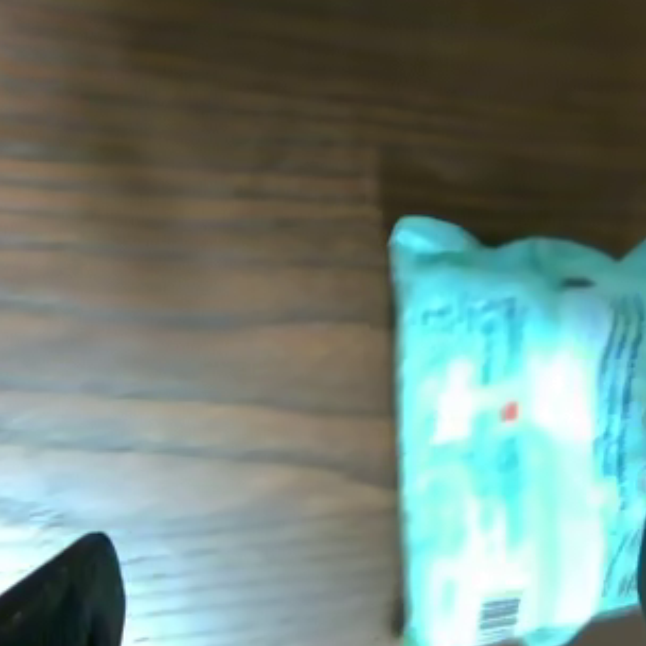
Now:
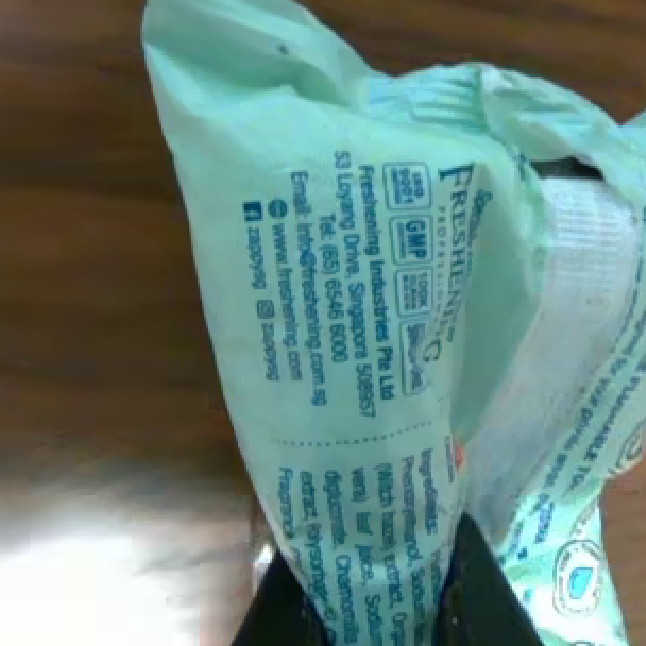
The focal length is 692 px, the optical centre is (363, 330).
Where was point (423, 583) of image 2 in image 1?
moved
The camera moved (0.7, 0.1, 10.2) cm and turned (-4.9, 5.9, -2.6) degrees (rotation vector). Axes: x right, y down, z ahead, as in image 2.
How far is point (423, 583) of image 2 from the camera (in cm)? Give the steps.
In image 1: it moved, so can't triangulate
Depth ≈ 7.2 cm
